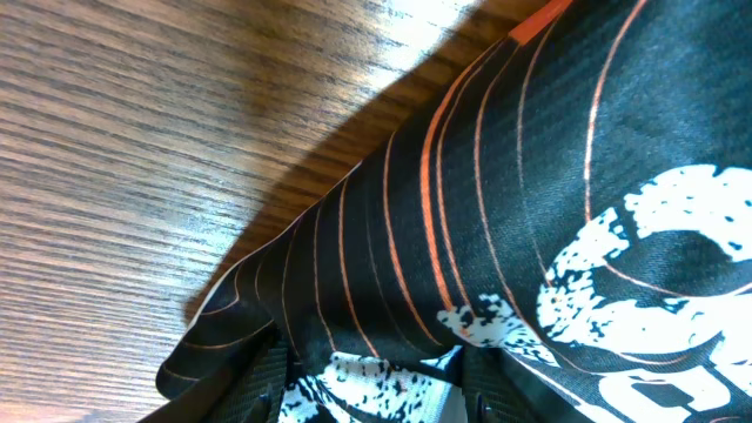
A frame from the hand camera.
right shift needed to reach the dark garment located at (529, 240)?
yes
